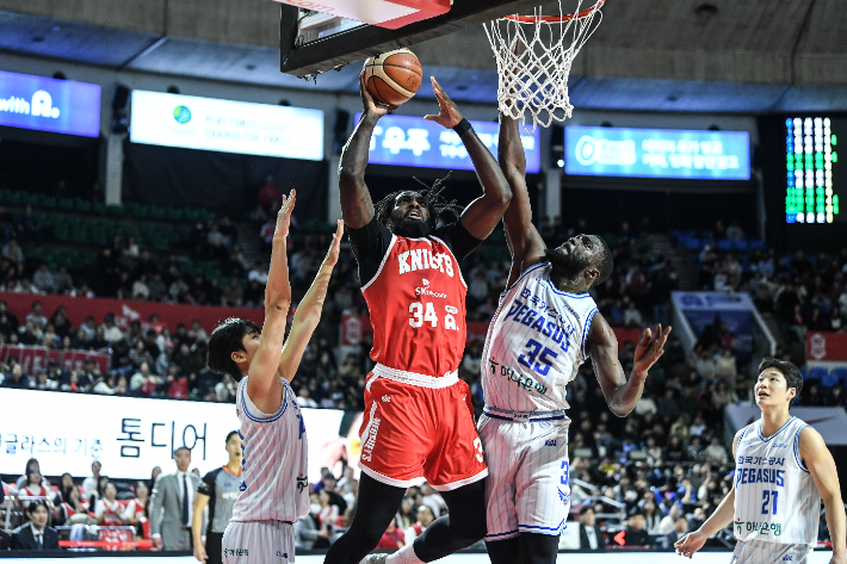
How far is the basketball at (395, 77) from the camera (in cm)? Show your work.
Opposite edges: (362, 75), (422, 75)
Actual span ≈ 29.7 cm
Span in the image = 422 - 362 = 60 px
Focal length ≈ 940 px
Depth = focal length × actual span / span in the image = 940 × 29.7 / 60 = 465.3 cm
